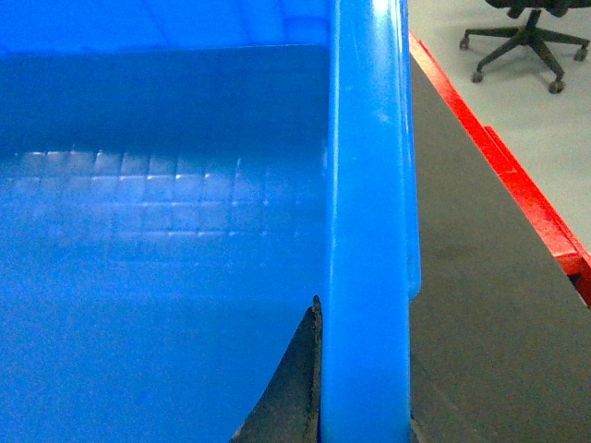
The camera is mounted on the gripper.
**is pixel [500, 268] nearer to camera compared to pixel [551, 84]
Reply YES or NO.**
YES.

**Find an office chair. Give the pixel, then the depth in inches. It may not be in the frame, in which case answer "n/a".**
[525, 36], 89 inches

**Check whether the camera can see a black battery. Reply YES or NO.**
NO.

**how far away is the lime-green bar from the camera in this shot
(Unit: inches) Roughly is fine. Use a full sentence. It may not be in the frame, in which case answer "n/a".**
n/a

